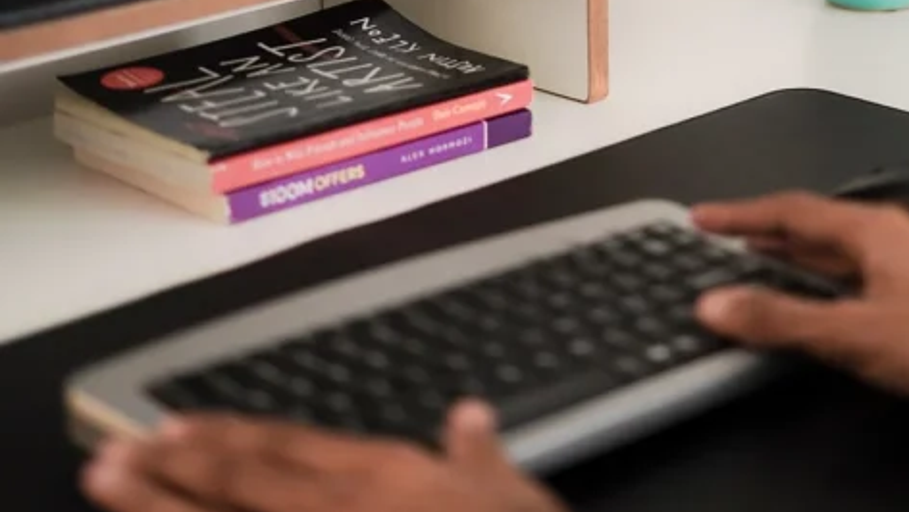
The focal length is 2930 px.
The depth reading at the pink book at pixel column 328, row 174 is 1.50 metres.
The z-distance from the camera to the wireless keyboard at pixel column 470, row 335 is 1.25 metres.
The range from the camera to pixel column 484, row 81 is 1.57 metres.
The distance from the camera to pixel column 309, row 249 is 1.42 metres.
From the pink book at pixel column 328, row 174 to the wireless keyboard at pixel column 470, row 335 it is 0.27 metres.
